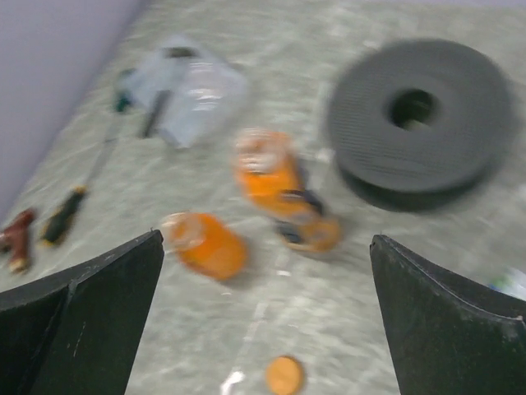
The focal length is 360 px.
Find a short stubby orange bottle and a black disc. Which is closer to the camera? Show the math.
Short stubby orange bottle: pixel (270, 173), depth ≈ 26.2 cm
Black disc: pixel (442, 148), depth ≈ 36.3 cm
Depths: 26.2 < 36.3
Answer: short stubby orange bottle
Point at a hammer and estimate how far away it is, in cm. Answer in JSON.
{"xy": [2, 240], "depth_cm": 56.3}
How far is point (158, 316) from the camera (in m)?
0.454
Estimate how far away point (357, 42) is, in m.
0.539
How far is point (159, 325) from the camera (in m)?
0.449
